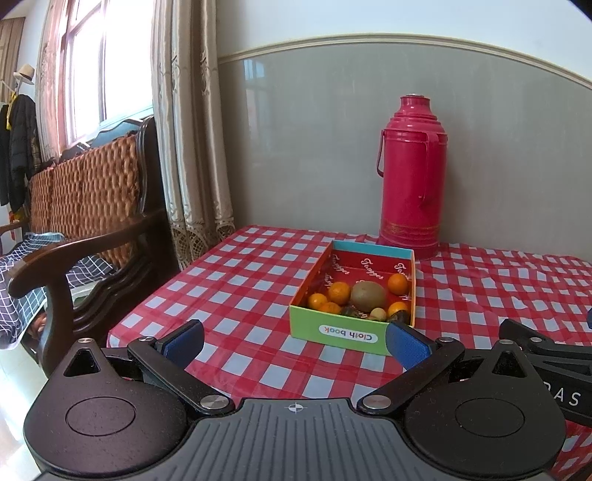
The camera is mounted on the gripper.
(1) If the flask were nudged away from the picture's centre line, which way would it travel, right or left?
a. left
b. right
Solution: b.
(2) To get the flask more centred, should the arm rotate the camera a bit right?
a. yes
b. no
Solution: a.
